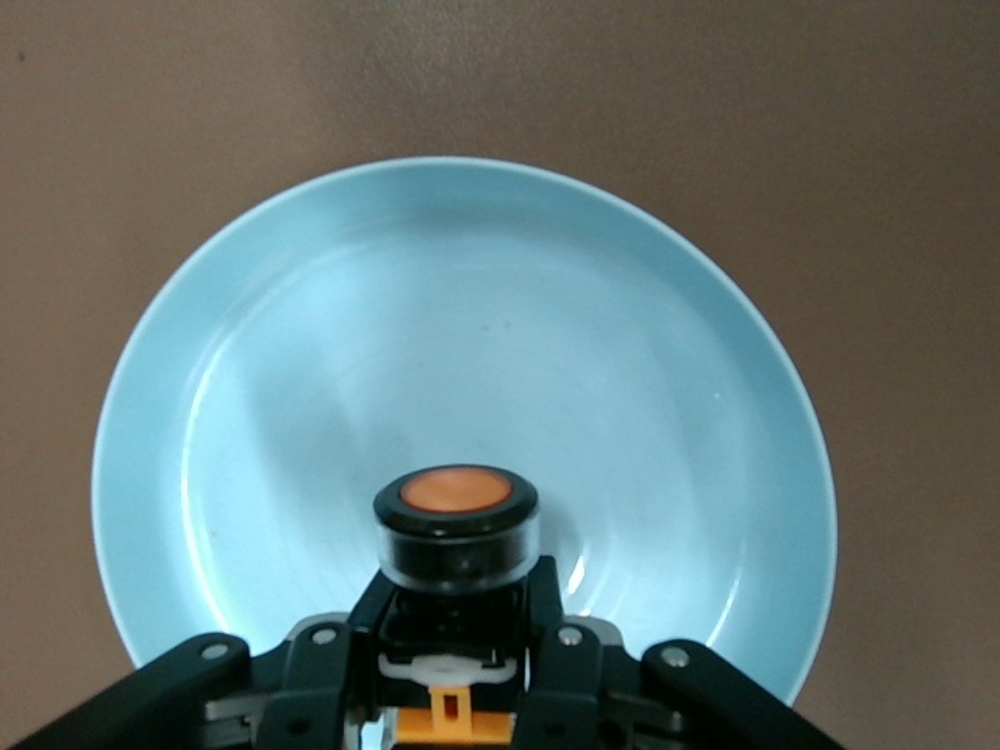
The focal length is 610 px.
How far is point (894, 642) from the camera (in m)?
0.16
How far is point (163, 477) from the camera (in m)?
0.16
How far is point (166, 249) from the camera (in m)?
0.17
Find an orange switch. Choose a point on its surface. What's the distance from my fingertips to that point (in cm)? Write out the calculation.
Where the fingertips would meet: at (466, 610), depth ≈ 16.4 cm
Orange switch: at (455, 505), depth ≈ 12.4 cm
Forward = object depth - fingertip depth = 12.4 - 16.4 = -4.0 cm
Right of the fingertips ≈ 0.0 cm
Down from the fingertips ≈ -3.7 cm
Distance = √(forward² + right² + down²) = √((-4.0)² + 0.0² + (-3.7)²) = 5.4 cm
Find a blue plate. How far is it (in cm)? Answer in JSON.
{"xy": [280, 358], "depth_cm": 16.0}
